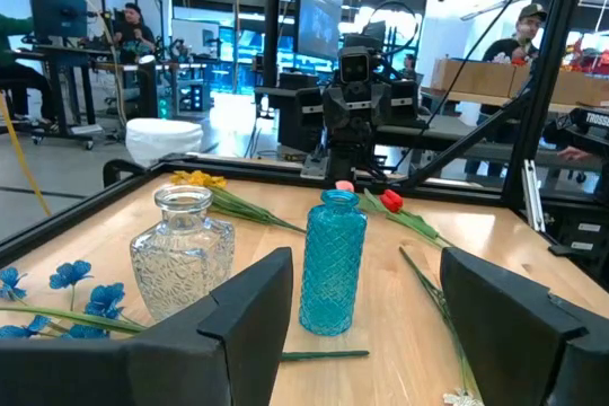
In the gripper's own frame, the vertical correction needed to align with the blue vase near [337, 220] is 6.1 centimetres down.
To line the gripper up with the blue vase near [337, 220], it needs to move 0.8 centimetres to the left.
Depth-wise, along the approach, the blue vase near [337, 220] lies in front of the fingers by 19.0 centimetres.
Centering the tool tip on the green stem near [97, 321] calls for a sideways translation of 19.6 centimetres to the left.
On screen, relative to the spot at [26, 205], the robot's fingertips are lower.
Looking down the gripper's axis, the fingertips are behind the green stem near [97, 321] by 13.9 centimetres.
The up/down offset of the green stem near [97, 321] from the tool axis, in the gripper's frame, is 12.7 centimetres down.
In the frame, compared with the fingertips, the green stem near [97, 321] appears lower.
